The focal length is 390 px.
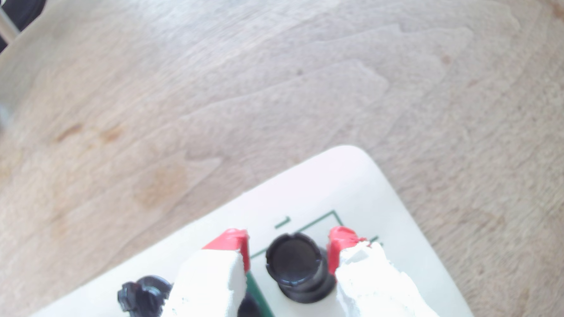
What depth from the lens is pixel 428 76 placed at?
0.528 feet

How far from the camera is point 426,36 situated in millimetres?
171

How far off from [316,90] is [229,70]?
0.147 feet

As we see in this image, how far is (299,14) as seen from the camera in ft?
0.629

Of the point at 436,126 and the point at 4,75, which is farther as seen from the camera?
the point at 4,75

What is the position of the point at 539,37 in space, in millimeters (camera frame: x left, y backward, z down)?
(-141, -159, -68)

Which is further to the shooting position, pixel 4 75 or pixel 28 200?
pixel 4 75

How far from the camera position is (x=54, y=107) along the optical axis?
204 millimetres

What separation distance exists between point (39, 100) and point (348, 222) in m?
0.212

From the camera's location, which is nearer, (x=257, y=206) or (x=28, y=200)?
(x=257, y=206)

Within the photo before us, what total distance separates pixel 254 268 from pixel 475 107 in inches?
4.46

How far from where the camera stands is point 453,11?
0.176m

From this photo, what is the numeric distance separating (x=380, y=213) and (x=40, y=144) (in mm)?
194

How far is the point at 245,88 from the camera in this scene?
0.176 m

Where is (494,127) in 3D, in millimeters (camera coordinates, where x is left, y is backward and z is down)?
(-90, -144, -13)

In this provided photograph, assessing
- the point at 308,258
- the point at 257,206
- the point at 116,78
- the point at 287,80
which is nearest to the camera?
the point at 308,258

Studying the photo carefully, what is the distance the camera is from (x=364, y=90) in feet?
0.538

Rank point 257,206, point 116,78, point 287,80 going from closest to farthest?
point 257,206 → point 287,80 → point 116,78

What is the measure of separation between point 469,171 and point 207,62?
0.133 metres

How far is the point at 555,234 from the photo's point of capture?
118mm

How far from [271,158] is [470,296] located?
0.316ft

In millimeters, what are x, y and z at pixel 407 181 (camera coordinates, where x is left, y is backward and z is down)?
(-48, -142, 9)

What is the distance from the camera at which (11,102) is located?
22.3 cm
